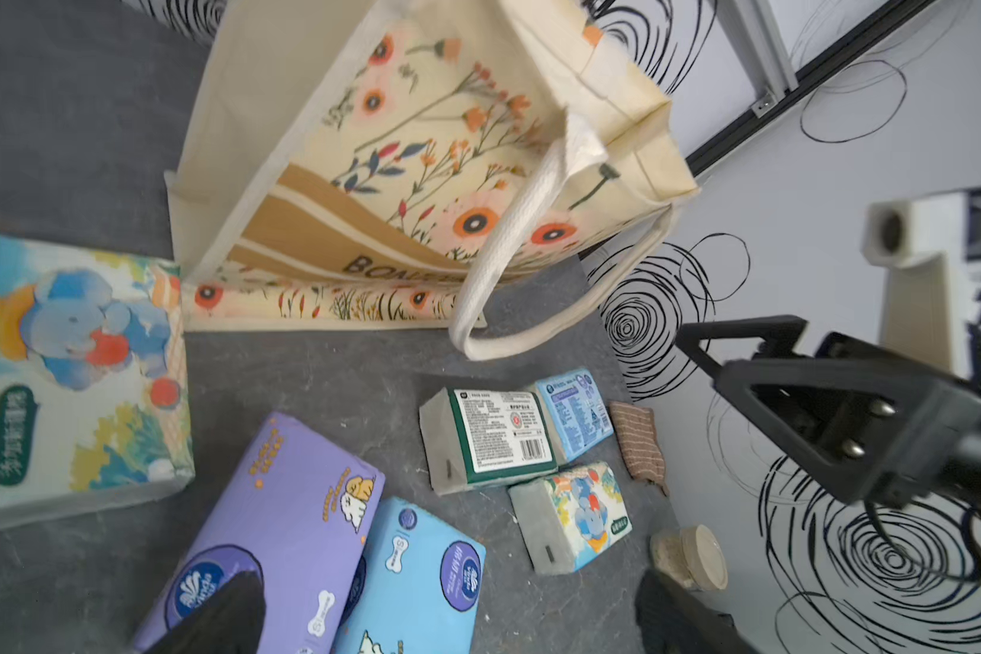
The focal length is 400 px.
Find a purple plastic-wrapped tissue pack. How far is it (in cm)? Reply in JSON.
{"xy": [292, 516], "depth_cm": 25.0}
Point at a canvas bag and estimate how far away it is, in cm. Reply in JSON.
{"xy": [387, 179], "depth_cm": 24.4}
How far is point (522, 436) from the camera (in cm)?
42.3
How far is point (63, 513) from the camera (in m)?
0.225
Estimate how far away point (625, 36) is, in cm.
56.3
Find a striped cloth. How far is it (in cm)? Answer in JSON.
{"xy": [631, 418], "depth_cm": 70.3}
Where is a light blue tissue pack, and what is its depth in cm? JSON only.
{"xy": [568, 396], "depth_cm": 51.1}
